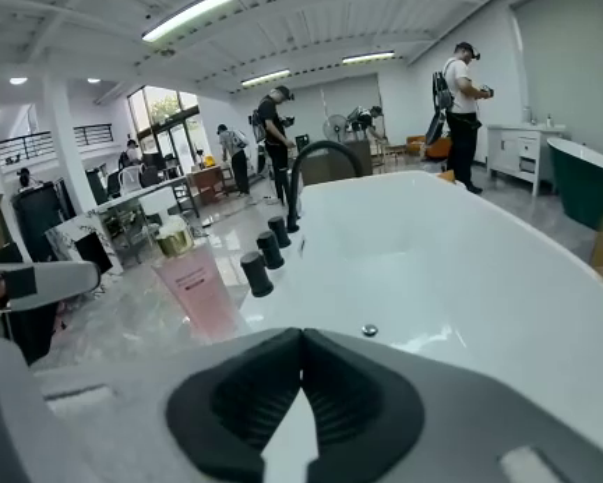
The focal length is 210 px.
- what's the gap in depth from the spot at (233, 286) to the spot at (130, 277)
a) 0.39 m b) 1.07 m c) 1.77 m d) 0.64 m
- a)
- How far away from the viewer does the spot at (179, 317) sit?
a) 0.68 m b) 1.28 m c) 0.36 m d) 0.19 m
- b)
- Along the viewing direction, how far away is the spot at (457, 351)?
a) 0.62 m b) 0.40 m
- a)
- Find the depth of the spot at (487, 150).
a) 3.66 m b) 2.42 m
- b)
- What's the range from the camera to the spot at (141, 71)?
a) 2.50 m b) 4.10 m c) 1.53 m d) 0.93 m
- a)
- what is distance of the spot at (137, 69) to the camera
a) 2.40 m b) 3.42 m
- a)
